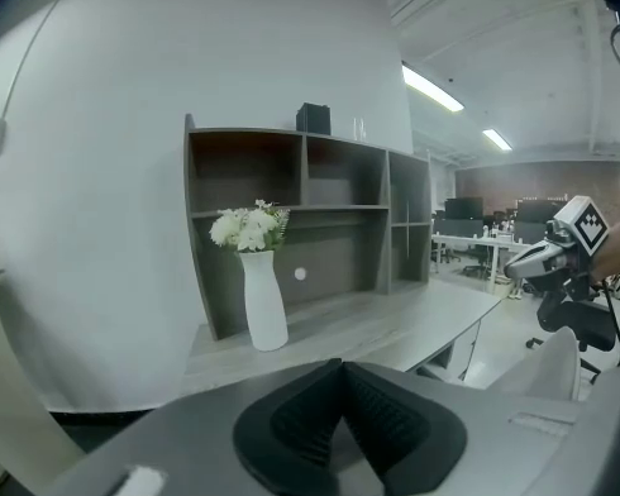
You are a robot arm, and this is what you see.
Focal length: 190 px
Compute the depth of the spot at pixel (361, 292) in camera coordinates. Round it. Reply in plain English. It's roughly 0.76 m from the lens.
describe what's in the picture A black gripper points toward a desk with a white vase of white flowers in front of an empty dark shelf unit, with more desks and chairs in the background on the right.
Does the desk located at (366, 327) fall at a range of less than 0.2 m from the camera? no
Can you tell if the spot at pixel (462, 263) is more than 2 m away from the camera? yes
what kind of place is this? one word Office
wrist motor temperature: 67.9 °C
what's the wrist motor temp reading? 67.9 °C
